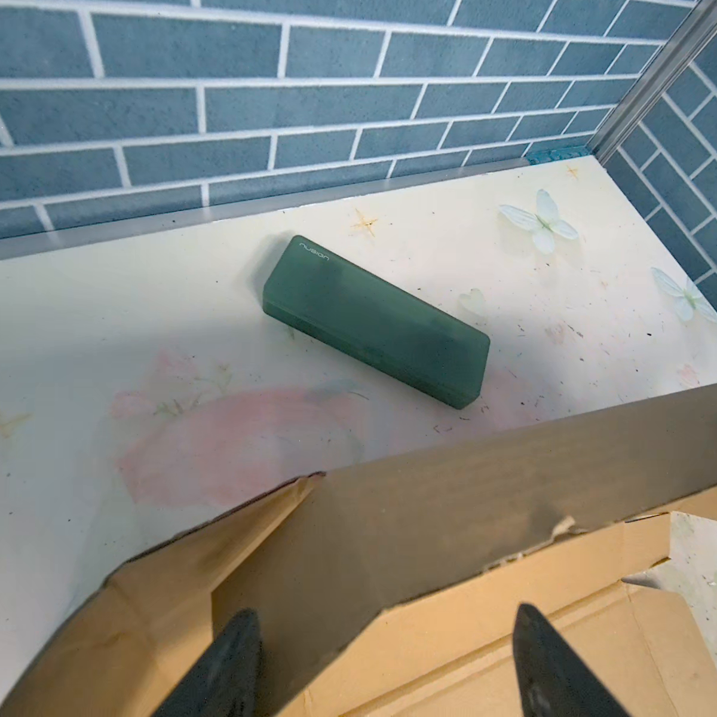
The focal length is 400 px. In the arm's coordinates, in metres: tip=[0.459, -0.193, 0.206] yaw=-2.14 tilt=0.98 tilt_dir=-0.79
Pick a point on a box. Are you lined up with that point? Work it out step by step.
Box: at (384, 561)
Going straight down, the gripper lands at: (379, 625)
Gap right in the image ≈ 0.000 m
Gap up in the image ≈ 0.013 m
Image right, in the arm's axes = (cos(yaw), sin(yaw)) = (cos(-2.14), sin(-2.14)) = (-0.539, -0.842)
Image up, in the arm's axes = (-sin(yaw), cos(yaw)) = (0.842, -0.539)
Move = gap right · image right + gap up · image up = 0.000 · (-0.539, -0.842) + 0.013 · (0.842, -0.539) = (0.011, -0.007) m
New position = tip + move = (0.459, -0.193) + (0.011, -0.007) = (0.470, -0.200) m
Distance to move = √(0.011² + (-0.007)²) = 0.013 m
Lined up (within 0.02 m)? 0.013 < 0.02, so yes
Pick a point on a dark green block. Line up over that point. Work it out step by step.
Dark green block: at (324, 297)
Going straight down, the gripper lands at: (379, 625)
Gap right in the image ≈ 0.008 m (measured parallel to the ground, though from here the point appears left of the landing spot)
Gap up in the image ≈ 0.221 m
Image right, in the arm's axes = (cos(yaw), sin(yaw)) = (cos(-2.14), sin(-2.14)) = (-0.539, -0.842)
Image up, in the arm's axes = (-sin(yaw), cos(yaw)) = (0.842, -0.539)
Move = gap right · image right + gap up · image up = 0.008 · (-0.539, -0.842) + 0.221 · (0.842, -0.539) = (0.182, -0.126) m
New position = tip + move = (0.459, -0.193) + (0.182, -0.126) = (0.641, -0.319) m
Distance to move = √(0.182² + (-0.126)²) = 0.221 m
Lined up before the move (within 0.02 m)? 0.221 ≥ 0.02, so no
